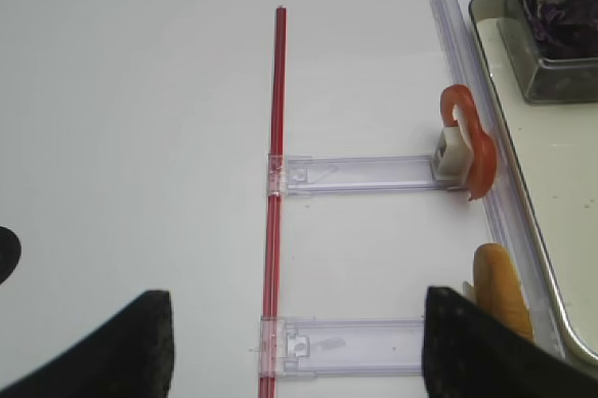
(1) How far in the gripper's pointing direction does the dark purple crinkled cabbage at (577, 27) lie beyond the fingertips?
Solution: 0.364 m
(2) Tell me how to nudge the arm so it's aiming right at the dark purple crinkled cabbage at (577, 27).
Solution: 0.249 m right and 0.056 m up
